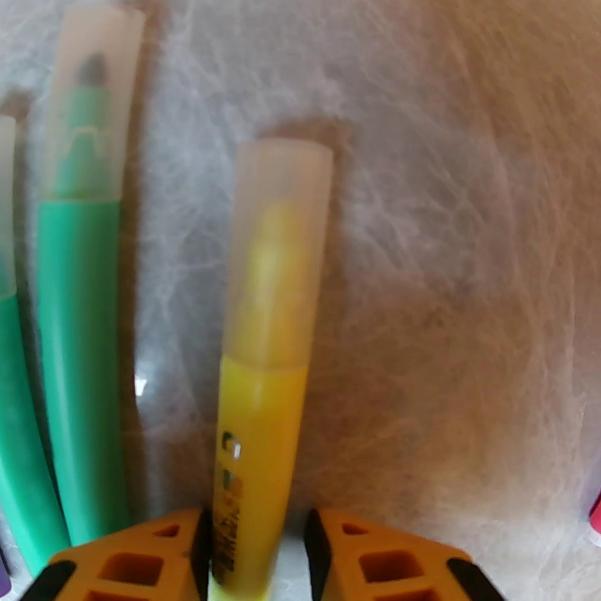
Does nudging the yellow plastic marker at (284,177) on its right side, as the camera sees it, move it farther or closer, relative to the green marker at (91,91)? closer
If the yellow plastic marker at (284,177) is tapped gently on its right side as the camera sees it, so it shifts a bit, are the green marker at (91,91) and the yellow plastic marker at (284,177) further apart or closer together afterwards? closer together
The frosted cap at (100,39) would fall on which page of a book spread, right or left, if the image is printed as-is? left
